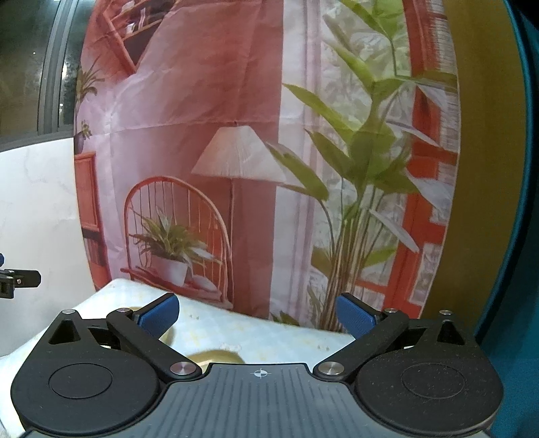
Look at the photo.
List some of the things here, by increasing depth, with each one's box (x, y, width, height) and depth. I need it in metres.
printed backdrop cloth: [75, 0, 385, 331], 0.533 m
printed backdrop cloth: [0, 279, 353, 159], 0.549 m

